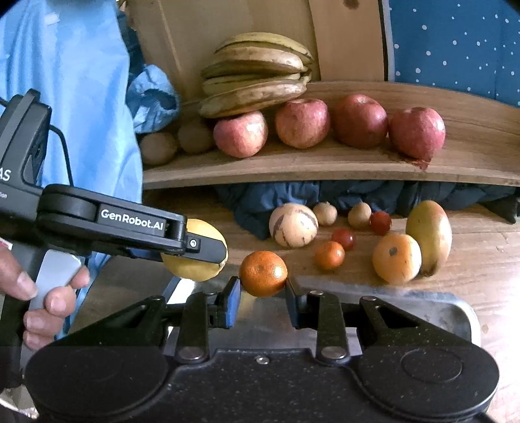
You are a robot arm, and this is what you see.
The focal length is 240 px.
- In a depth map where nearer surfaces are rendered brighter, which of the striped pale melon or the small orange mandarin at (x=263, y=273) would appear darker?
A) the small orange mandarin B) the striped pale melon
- B)
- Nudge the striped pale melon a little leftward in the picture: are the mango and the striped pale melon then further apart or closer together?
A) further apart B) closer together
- A)
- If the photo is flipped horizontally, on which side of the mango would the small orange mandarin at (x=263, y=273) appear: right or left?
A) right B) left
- A)
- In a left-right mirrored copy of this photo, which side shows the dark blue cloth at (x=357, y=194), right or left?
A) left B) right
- A)
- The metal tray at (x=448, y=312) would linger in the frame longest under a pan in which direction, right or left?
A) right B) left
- A)
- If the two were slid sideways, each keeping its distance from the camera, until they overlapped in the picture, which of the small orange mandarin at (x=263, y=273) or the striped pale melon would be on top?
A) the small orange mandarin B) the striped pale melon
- A)
